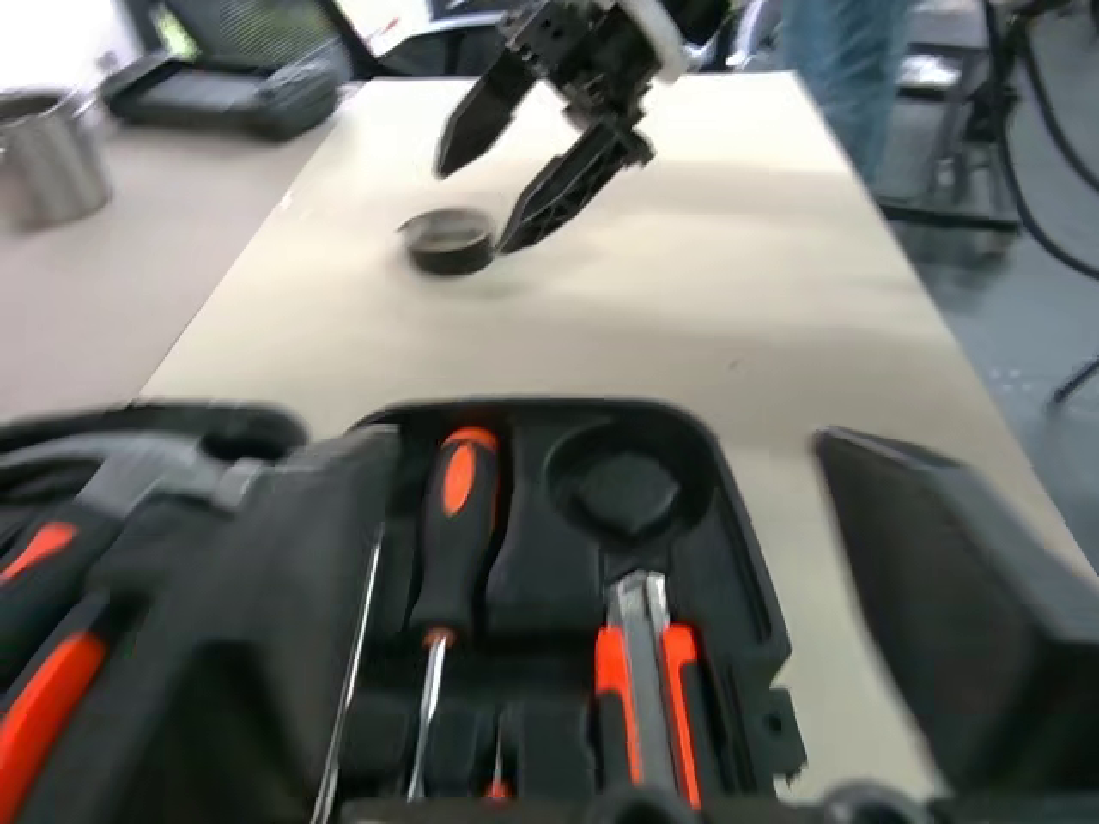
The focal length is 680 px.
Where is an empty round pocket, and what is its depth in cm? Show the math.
Position in the image: (622, 484)
Endpoints: (557, 506), (708, 455)
Span in pixels = √((708 − 557)² + (506 − 455)²) = 159 px
True span ≈ 5.5 cm
Depth = focal length × true span ÷ span in pixels = 680 × 5.5 ÷ 159 = 23.5 cm
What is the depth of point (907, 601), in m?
0.079
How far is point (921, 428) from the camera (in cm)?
28.0
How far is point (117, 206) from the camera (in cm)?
47.3
